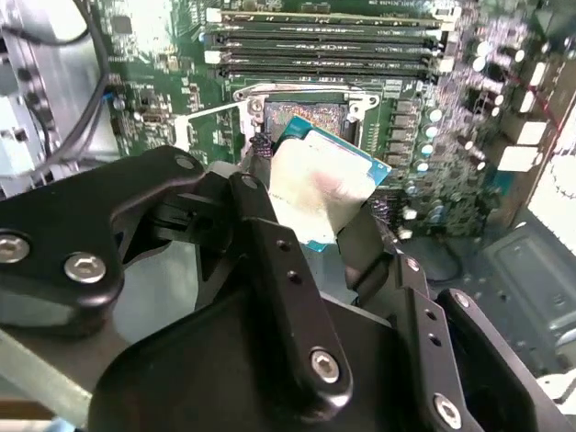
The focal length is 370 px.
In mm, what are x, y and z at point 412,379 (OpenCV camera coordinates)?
(24, 32, 71)

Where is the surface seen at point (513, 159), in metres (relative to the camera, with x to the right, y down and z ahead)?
(0.157, -0.039, 0.252)

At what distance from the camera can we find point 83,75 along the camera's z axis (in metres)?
0.26

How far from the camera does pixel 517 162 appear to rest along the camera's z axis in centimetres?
25.2

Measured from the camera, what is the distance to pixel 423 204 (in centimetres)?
30.6

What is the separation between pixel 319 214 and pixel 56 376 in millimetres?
113

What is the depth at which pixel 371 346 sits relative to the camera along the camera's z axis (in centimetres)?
8.1

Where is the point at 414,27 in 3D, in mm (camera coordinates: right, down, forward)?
(80, -120, 229)

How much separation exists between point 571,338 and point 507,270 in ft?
0.20

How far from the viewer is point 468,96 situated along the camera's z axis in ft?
0.84

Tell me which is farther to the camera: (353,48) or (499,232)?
(499,232)

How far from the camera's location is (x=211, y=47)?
8.99 inches

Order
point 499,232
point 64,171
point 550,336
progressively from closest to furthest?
point 550,336 → point 499,232 → point 64,171

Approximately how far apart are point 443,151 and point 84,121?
9.92 inches

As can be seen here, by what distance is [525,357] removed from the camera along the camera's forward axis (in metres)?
0.21

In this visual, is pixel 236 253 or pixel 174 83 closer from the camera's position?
pixel 236 253

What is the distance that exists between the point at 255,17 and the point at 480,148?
190 mm

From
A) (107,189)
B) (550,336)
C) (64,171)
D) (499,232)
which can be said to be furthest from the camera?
(64,171)

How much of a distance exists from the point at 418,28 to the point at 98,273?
24.1cm

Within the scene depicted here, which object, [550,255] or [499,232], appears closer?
[550,255]

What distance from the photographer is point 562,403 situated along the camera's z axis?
0.20 m

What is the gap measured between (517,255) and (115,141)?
312 mm

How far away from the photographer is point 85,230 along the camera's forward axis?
0.07 m
